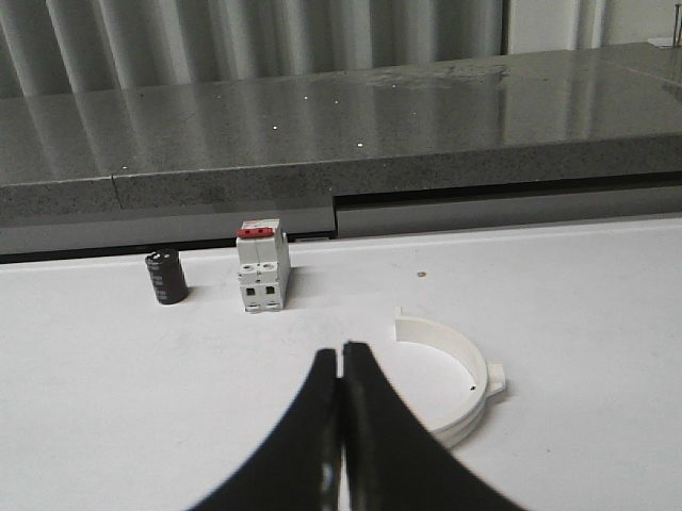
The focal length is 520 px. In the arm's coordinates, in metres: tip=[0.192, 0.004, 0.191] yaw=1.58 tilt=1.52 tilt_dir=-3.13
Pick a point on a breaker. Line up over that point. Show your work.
Breaker: at (261, 238)
Going straight down, the gripper lands: below the picture
Error right in the picture ≈ -0.080 m
Error up in the picture ≈ 0.332 m
Picture right, in the arm's axes = (cos(yaw), sin(yaw)) = (cos(1.58), sin(1.58)) = (-0.009, 1.000)
Picture up, in the arm's axes = (-sin(yaw), cos(yaw)) = (-1.000, -0.009)
Move = error right × picture right + error up × picture up = -0.080 × (-0.009, 1.000) + 0.332 × (-1.000, -0.009) = (-0.331, -0.083) m
New position = tip + move = (0.192, 0.004) + (-0.331, -0.083) = (-0.139, -0.079) m
Distance to move = √((-0.331)² + (-0.083)²) = 0.341 m
Lined up before the move (within 0.02 m)? 0.341 ≥ 0.02, so no
